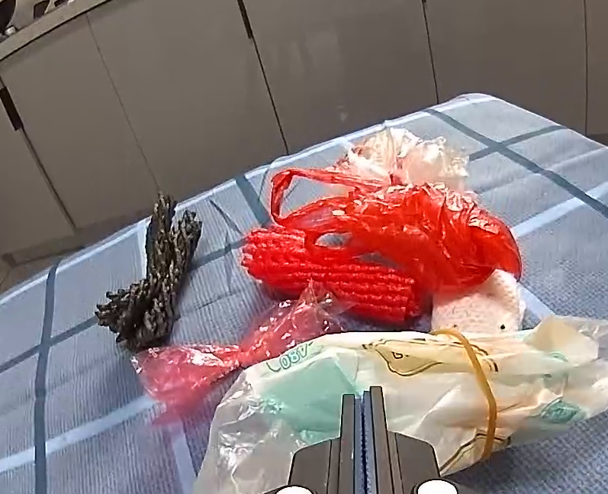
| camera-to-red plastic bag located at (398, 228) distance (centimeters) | 24 |
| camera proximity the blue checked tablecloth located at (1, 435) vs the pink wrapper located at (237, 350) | pink wrapper |
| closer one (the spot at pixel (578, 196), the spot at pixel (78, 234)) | spot at pixel (578, 196) |
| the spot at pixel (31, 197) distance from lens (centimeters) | 146 |
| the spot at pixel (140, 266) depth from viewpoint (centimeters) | 38 |
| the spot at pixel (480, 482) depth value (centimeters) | 17 |
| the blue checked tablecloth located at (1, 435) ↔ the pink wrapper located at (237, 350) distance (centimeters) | 21 |
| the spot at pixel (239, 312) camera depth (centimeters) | 30 |
